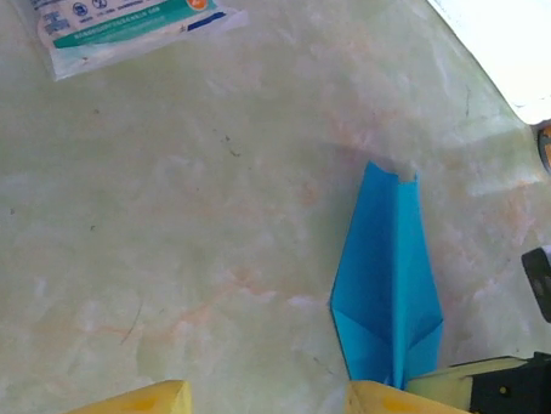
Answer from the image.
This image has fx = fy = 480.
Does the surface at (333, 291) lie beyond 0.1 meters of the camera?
Yes
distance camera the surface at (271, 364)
0.223 meters
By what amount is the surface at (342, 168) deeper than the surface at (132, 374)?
0.102 meters
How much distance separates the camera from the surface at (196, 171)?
0.217 meters
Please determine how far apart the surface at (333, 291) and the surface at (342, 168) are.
0.074 meters
